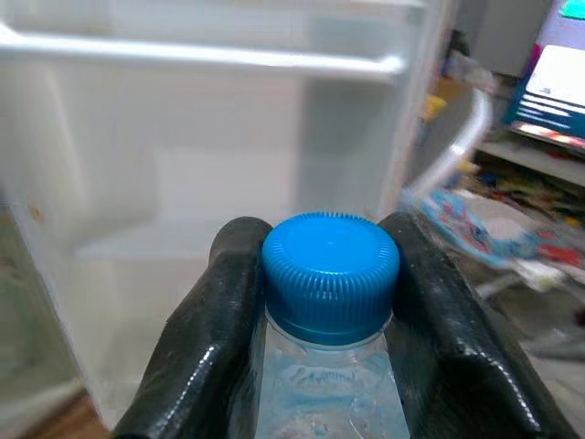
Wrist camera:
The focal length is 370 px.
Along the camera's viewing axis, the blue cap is 7.3 cm out.
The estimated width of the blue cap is 2.5 cm.
